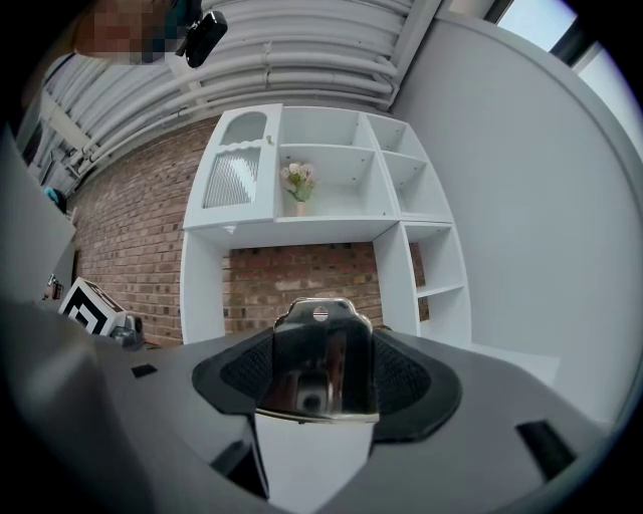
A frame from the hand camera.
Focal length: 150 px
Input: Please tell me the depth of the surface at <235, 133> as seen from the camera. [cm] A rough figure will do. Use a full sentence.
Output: The camera sees the surface at <235, 133> at a depth of 47 cm.
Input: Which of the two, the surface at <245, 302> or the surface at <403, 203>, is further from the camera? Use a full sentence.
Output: Looking at the surface at <245, 302> and the surface at <403, 203>, the one further back is the surface at <403, 203>.
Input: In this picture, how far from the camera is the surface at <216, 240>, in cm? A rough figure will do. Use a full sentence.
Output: Along the camera's viewing axis, the surface at <216, 240> is 50 cm out.
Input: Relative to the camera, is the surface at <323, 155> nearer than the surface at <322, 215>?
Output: yep
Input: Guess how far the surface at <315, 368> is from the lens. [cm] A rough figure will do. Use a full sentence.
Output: The distance between the lens and the surface at <315, 368> is 8 cm.
